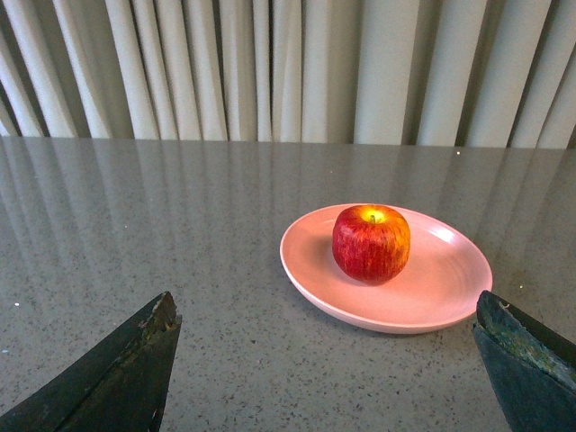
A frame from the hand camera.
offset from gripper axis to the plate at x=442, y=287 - right 135 mm, down 149 mm
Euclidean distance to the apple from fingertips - 207 mm
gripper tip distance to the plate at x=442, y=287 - 269 mm
